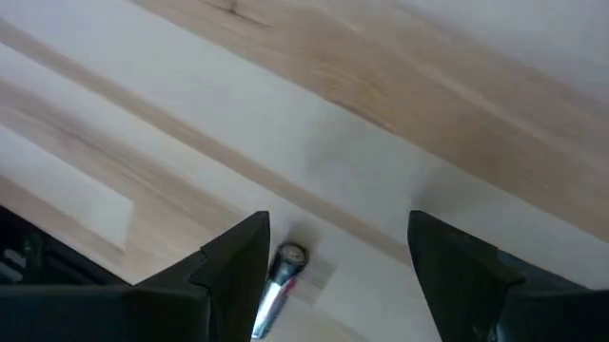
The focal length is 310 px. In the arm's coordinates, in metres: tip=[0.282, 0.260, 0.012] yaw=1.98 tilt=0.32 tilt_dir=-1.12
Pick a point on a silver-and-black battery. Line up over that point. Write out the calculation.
Silver-and-black battery: at (290, 259)
Going straight down, the gripper lands at: (346, 205)
Gap right in the image ≈ -0.022 m
Gap up in the image ≈ -0.024 m
Image right, in the arm's axes = (cos(yaw), sin(yaw)) = (cos(1.98), sin(1.98)) = (-0.398, 0.917)
Image up, in the arm's axes = (-sin(yaw), cos(yaw)) = (-0.917, -0.398)
Move = gap right × image right + gap up × image up = -0.022 × (-0.398, 0.917) + (-0.024) × (-0.917, -0.398) = (0.031, -0.011) m
Target = tip + move = (0.282, 0.260) + (0.031, -0.011) = (0.313, 0.249) m
Distance to move = √(0.031² + (-0.011)²) = 0.033 m
Lined up before moving (within 0.02 m)? 0.033 ≥ 0.02, so no
